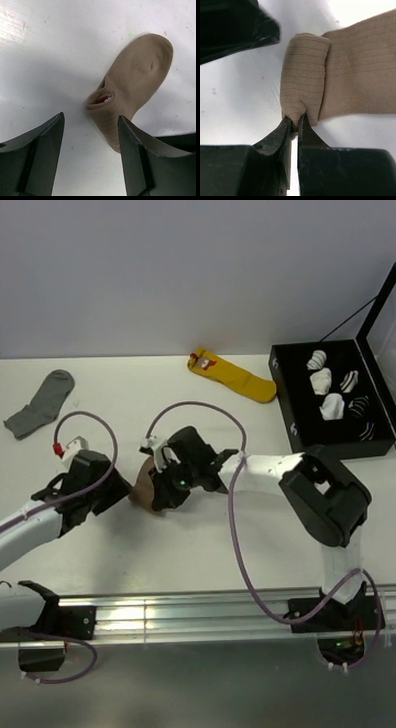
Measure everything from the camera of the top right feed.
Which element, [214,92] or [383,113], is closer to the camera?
[383,113]

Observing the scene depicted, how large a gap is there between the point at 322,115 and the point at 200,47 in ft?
0.349

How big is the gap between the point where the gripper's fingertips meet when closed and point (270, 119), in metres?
0.046

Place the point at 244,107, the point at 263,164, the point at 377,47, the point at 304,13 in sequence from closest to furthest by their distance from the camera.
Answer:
the point at 263,164, the point at 377,47, the point at 304,13, the point at 244,107

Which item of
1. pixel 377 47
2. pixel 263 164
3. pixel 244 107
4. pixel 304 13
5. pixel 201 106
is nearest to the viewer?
pixel 263 164

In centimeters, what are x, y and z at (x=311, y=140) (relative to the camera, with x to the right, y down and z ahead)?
(0.7, 2.2, 8.4)

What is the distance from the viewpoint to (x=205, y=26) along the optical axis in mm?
76

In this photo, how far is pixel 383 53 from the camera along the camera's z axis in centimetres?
12.3

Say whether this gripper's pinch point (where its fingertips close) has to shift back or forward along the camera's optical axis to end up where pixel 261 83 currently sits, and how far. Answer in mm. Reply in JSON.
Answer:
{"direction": "forward", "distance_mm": 35}

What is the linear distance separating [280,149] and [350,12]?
124mm

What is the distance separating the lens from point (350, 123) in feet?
0.480

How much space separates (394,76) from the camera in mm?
121

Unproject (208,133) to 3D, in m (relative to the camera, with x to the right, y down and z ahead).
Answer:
(-0.129, 0.051, 0.234)

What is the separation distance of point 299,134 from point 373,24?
0.343ft

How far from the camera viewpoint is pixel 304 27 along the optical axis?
5.94 inches

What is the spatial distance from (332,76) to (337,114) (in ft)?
0.111

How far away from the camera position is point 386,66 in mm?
122

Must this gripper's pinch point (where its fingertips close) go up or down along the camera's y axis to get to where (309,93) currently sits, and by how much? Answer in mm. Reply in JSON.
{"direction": "up", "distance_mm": 22}

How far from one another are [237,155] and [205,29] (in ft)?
0.229

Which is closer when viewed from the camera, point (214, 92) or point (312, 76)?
point (312, 76)

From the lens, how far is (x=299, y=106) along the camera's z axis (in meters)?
0.132

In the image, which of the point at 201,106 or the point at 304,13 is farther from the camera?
the point at 201,106

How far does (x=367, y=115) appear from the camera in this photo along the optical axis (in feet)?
0.462

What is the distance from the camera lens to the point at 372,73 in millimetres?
126

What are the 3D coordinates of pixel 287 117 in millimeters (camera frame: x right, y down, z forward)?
(-9, 15, 130)

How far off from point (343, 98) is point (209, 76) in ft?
0.592

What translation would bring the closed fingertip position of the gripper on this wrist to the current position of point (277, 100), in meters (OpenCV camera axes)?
(-0.022, -0.015, 0.028)
